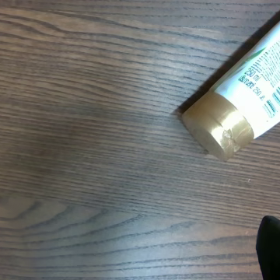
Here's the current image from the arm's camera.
> distance camera the cap at 220,130
[1] 17 centimetres
[2] 8 centimetres
[3] 36 centimetres
[4] 75 centimetres
1
> distance camera the surface at 30,209
[1] 23 centimetres
[2] 15 centimetres
1
> distance camera the surface at 171,113
[1] 40 centimetres
[2] 22 centimetres
2
